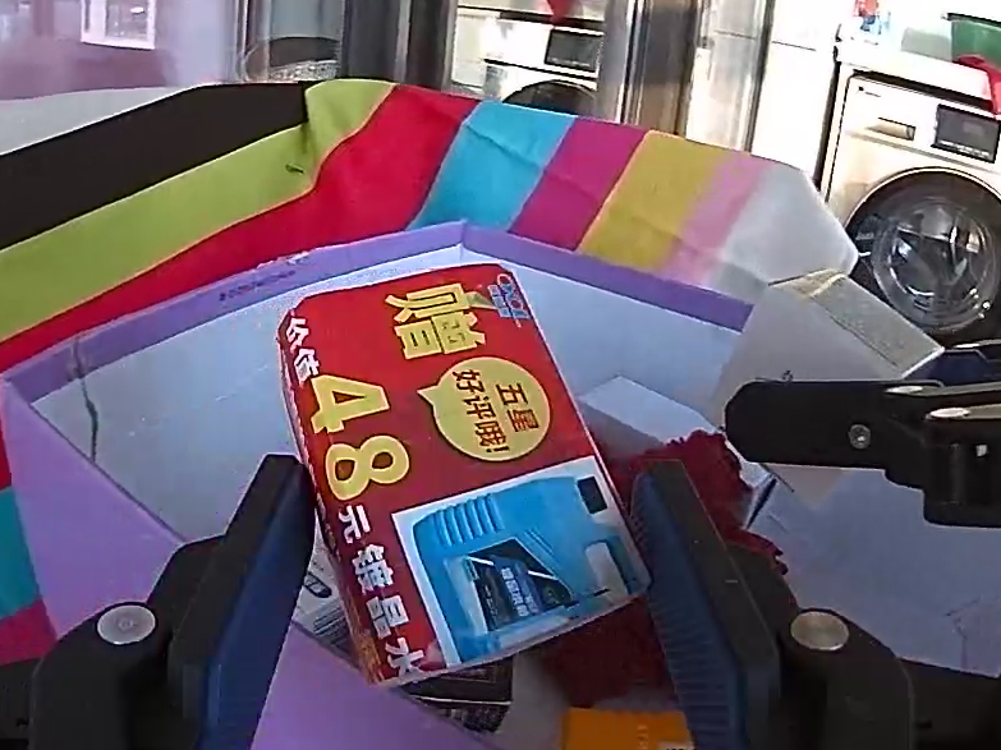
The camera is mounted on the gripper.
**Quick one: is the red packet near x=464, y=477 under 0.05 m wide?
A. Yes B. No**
A

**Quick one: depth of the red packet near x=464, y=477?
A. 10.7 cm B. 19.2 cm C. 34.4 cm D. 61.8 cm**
A

